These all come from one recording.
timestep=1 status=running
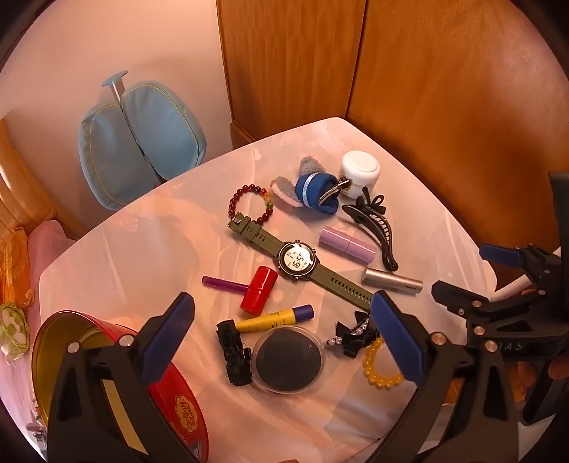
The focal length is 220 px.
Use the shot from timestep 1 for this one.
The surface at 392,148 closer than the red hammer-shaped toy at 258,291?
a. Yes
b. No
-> b. No
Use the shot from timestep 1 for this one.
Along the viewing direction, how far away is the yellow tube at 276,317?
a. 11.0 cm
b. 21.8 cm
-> b. 21.8 cm
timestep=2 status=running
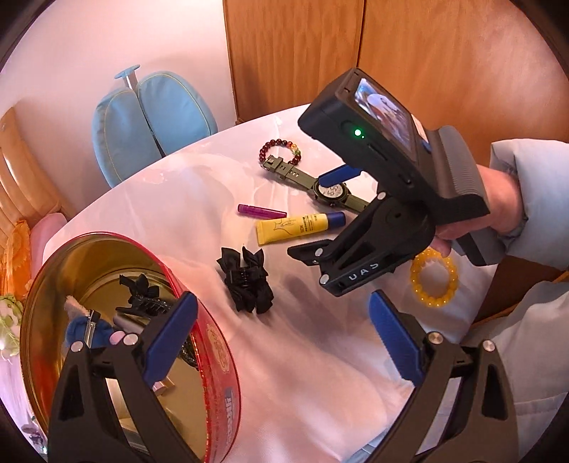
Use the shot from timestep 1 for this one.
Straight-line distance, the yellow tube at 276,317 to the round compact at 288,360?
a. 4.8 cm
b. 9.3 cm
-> a. 4.8 cm
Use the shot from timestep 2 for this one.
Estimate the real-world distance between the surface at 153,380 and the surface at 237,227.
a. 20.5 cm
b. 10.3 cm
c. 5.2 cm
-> a. 20.5 cm
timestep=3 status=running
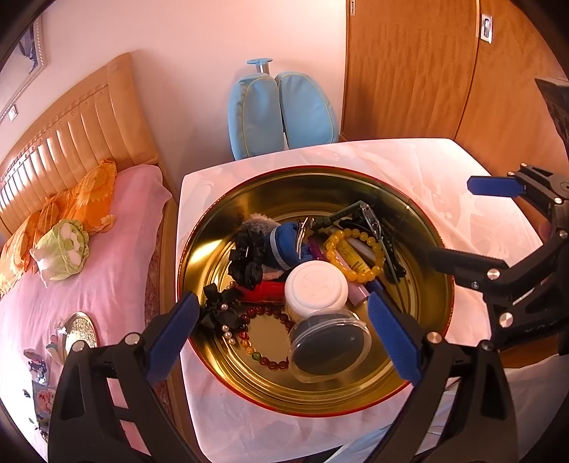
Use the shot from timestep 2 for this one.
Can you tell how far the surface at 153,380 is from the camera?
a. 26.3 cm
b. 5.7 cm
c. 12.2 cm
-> b. 5.7 cm
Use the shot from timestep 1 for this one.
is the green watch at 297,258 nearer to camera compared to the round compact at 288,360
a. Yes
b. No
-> b. No
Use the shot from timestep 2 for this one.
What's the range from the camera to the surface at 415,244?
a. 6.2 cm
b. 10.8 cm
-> b. 10.8 cm
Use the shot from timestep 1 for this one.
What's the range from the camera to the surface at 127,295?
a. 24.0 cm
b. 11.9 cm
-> a. 24.0 cm
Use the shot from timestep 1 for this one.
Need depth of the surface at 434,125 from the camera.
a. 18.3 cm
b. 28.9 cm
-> b. 28.9 cm
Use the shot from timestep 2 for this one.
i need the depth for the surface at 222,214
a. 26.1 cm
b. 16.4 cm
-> a. 26.1 cm
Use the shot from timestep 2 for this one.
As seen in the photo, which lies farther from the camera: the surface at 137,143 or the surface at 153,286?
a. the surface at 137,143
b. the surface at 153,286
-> a. the surface at 137,143
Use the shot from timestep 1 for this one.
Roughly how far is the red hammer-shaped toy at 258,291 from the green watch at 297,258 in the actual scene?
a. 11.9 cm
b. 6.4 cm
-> b. 6.4 cm
